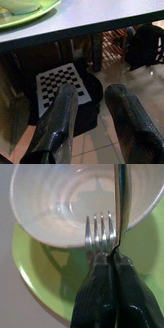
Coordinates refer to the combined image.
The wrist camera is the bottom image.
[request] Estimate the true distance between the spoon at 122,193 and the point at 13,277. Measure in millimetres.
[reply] 194 mm
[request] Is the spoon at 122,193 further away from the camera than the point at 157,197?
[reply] no
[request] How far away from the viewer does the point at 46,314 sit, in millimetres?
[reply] 186 mm
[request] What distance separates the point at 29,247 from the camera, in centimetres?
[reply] 20.7 cm
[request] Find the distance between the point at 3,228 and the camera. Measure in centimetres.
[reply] 25.0 cm
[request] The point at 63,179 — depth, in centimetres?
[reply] 19.1 cm
